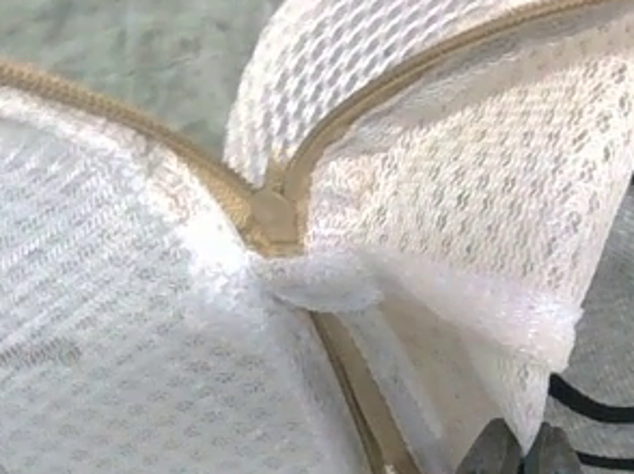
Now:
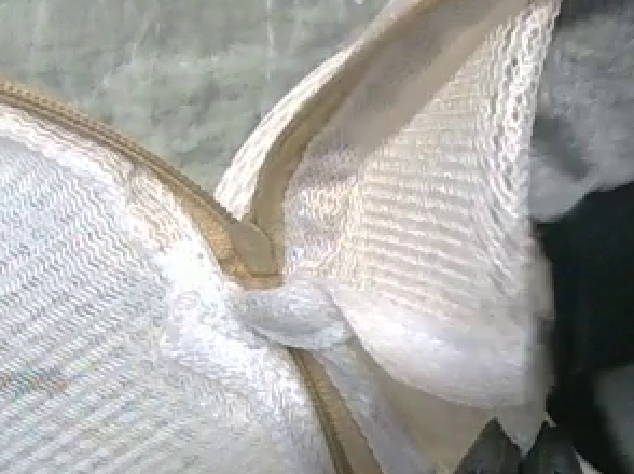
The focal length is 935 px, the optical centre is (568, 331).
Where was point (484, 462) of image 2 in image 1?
on the gripper
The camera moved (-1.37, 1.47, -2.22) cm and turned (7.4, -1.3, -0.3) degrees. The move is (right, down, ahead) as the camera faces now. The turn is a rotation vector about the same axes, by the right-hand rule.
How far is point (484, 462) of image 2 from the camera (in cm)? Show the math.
In image 1: it moves with the camera, so can't triangulate
Depth ~ 12.2 cm
